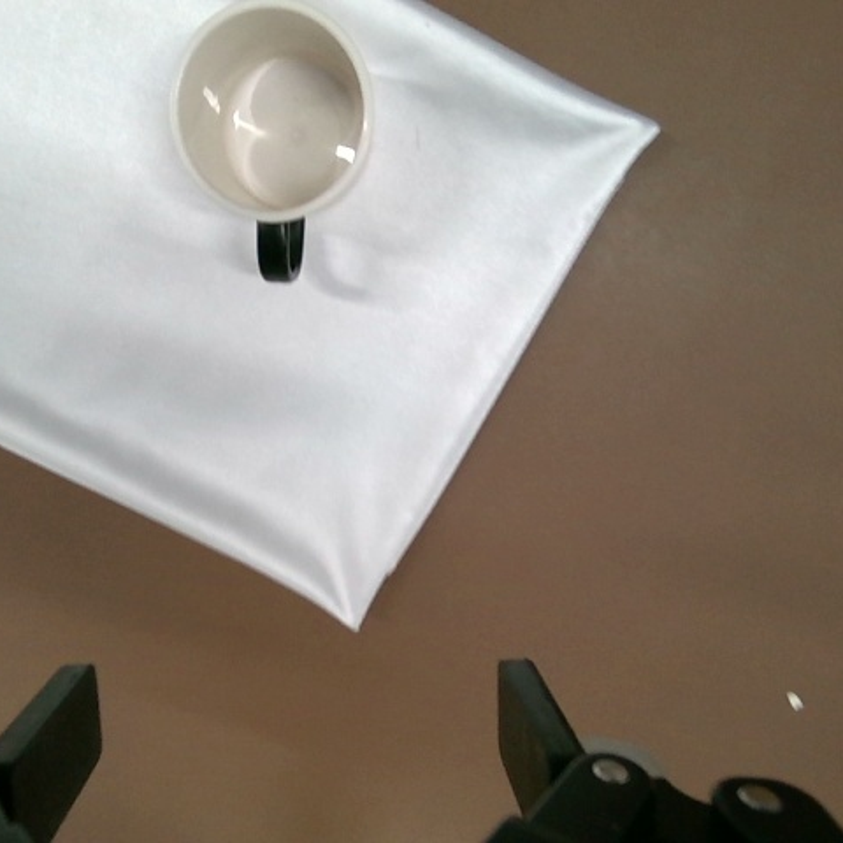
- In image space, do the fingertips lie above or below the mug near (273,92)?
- below
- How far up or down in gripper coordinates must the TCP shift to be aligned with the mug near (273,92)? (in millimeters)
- up: 221 millimeters
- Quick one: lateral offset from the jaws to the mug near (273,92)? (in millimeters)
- left: 28 millimeters
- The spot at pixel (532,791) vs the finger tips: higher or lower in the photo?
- lower
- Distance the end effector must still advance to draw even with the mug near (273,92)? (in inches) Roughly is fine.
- 10 inches
